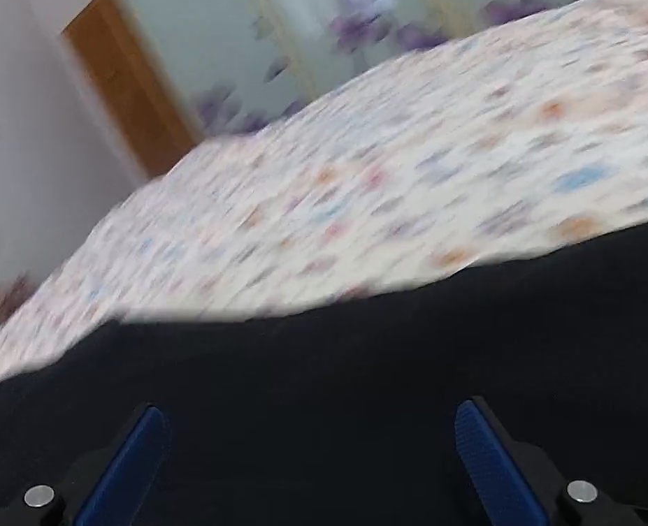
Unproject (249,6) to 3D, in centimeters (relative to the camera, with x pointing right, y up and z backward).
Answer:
(-37.8, 136.1, -196.5)

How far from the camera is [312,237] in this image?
417mm

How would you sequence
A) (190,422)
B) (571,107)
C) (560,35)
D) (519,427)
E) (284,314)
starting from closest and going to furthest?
(519,427)
(190,422)
(284,314)
(571,107)
(560,35)

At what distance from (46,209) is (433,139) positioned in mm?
2880

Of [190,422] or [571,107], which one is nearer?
[190,422]

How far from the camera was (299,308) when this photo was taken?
12.30 inches

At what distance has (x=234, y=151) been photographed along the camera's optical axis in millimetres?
1140

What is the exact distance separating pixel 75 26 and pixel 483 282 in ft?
12.48

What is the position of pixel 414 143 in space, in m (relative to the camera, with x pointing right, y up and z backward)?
(0.106, 0.141, -0.486)

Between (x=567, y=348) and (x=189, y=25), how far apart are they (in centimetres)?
251.9

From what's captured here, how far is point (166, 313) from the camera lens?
17.60 inches

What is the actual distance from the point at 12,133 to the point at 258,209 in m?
2.82

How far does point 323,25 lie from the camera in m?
1.95

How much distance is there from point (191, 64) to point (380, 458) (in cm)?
253.5

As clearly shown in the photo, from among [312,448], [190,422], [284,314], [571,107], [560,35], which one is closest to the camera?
[312,448]

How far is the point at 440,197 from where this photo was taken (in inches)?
14.20

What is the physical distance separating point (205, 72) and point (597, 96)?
2.29 meters

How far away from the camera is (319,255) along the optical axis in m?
0.38

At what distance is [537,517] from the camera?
6.2 cm

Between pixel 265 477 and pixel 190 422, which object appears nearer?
pixel 265 477

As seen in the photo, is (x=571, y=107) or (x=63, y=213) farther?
(x=63, y=213)

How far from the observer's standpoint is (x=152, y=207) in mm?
995

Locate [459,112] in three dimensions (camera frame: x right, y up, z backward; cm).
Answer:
(18.5, 20.6, -54.4)
